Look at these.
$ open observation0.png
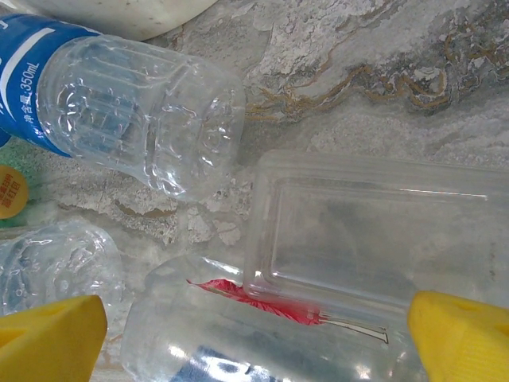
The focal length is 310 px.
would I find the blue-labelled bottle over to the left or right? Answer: left
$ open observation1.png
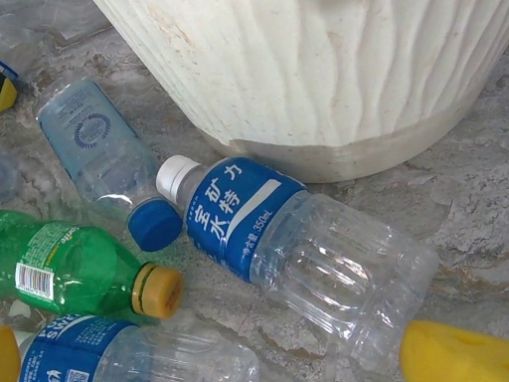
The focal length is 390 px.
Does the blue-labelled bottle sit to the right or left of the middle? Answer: right
